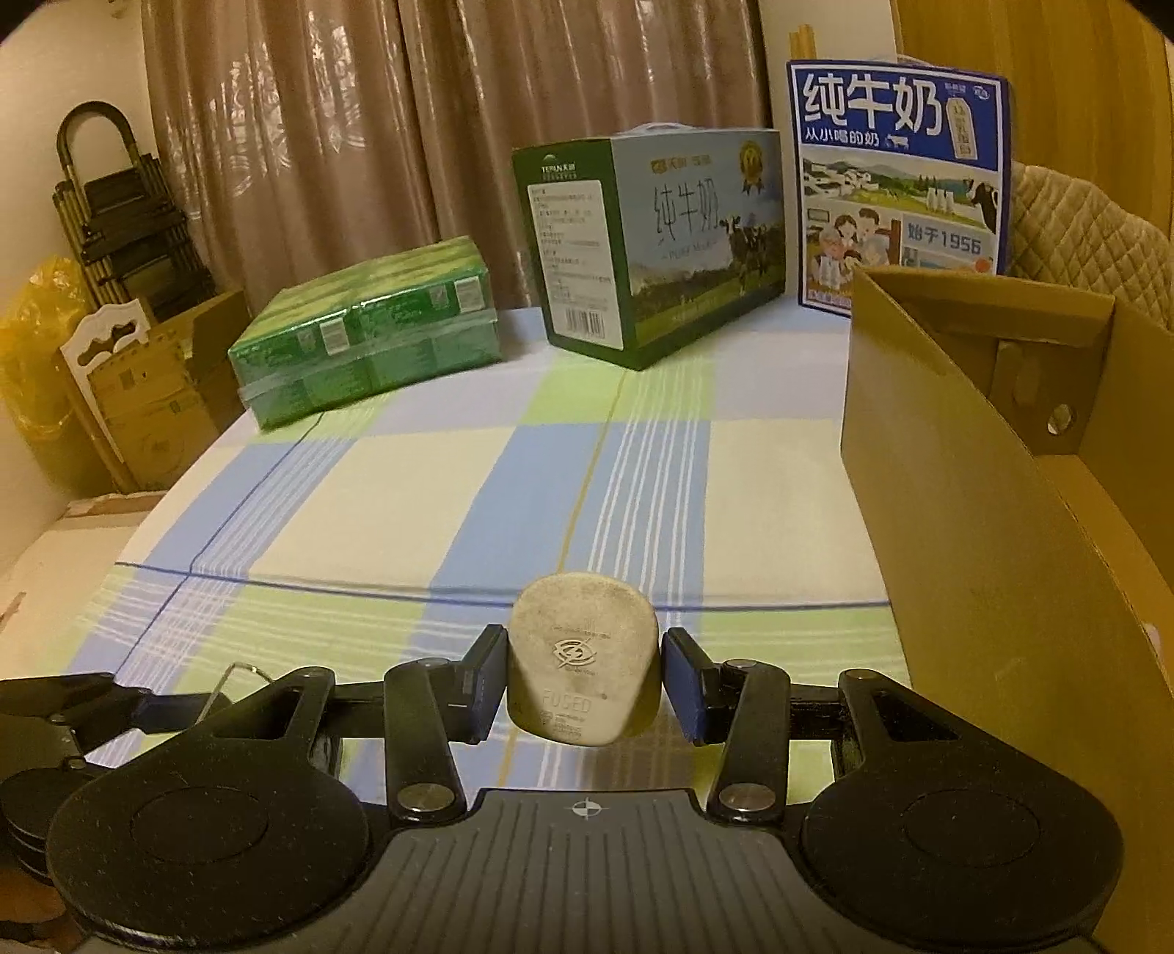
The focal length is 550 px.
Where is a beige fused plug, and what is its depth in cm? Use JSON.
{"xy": [585, 637], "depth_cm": 13.3}
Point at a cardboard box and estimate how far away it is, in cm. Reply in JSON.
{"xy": [654, 233], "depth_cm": 41.2}
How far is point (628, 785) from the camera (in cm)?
19.4
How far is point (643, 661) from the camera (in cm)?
12.9
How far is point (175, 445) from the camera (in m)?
0.99
